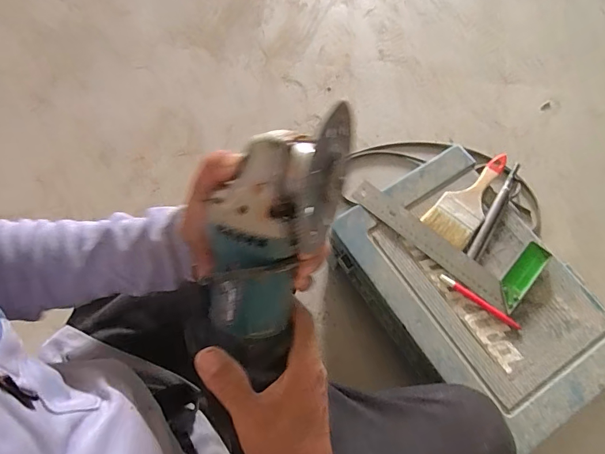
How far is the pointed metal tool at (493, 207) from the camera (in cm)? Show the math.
Edges: (519, 165), (469, 258)
True span across the line of sight ≈ 17.3 cm
Span in pixels = √((519 − 469)² + (258 − 165)²) = 106 px
Focal length ≈ 390 px
Depth = focal length × true span / span in pixels = 390 × 17.3 / 106 = 63.7 cm
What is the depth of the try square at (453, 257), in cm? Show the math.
Edges: (362, 183), (522, 300)
True span across the line of sight ≈ 32.3 cm
Span in pixels = √((522 − 362)² + (300 − 183)²) = 198 px
Depth = focal length × true span / span in pixels = 390 × 32.3 / 198 = 63.6 cm
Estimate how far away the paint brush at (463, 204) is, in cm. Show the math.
Edges: (504, 153), (442, 237)
True span across the line of sight ≈ 17.5 cm
Span in pixels = √((504 − 442)² + (237 − 153)²) = 104 px
Depth = focal length × true span / span in pixels = 390 × 17.5 / 104 = 65.6 cm
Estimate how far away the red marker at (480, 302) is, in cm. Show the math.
Edges: (439, 276), (521, 327)
True span across the line of sight ≈ 14.7 cm
Span in pixels = √((521 − 439)² + (327 − 276)²) = 97 px
Depth = focal length × true span / span in pixels = 390 × 14.7 / 97 = 59.1 cm
